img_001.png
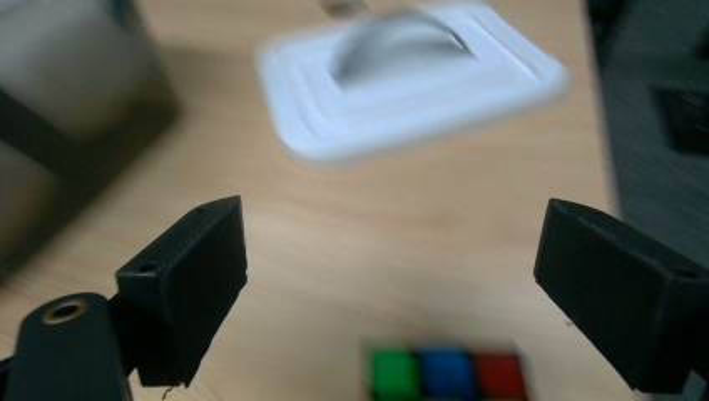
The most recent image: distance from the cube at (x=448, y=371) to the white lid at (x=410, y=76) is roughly 26.0 cm
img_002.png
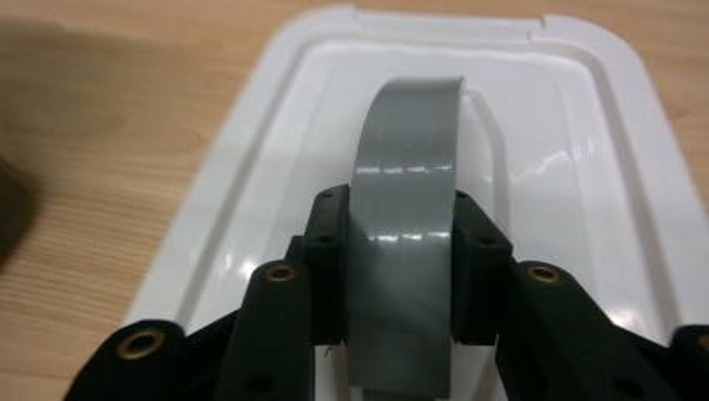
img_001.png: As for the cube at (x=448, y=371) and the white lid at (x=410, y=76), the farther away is the white lid.
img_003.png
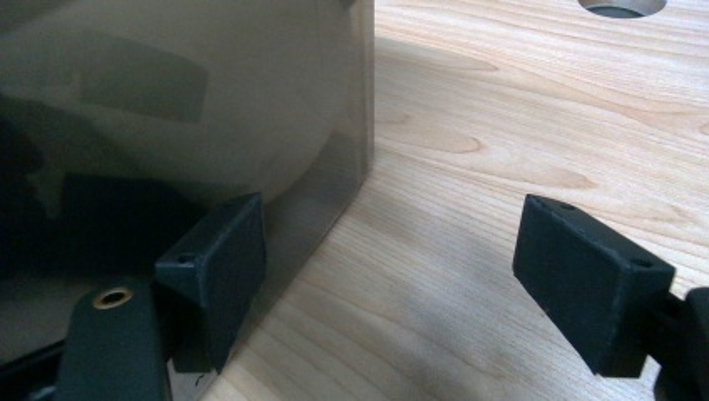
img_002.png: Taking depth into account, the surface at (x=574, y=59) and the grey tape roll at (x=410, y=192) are 15.8 cm apart.
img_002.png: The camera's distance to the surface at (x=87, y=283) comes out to 13.1 cm.
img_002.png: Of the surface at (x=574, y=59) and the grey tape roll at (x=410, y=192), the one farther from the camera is the surface at (x=574, y=59).
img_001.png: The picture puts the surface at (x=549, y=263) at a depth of 9.0 cm.
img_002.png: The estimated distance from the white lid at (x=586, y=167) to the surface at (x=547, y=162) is 1.6 cm.
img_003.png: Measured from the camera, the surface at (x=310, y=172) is 13.9 cm away.
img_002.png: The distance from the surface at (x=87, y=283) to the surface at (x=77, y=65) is 12.5 cm.
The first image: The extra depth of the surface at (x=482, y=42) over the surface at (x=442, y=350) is 21.4 cm.
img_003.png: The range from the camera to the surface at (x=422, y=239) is 15.3 cm.
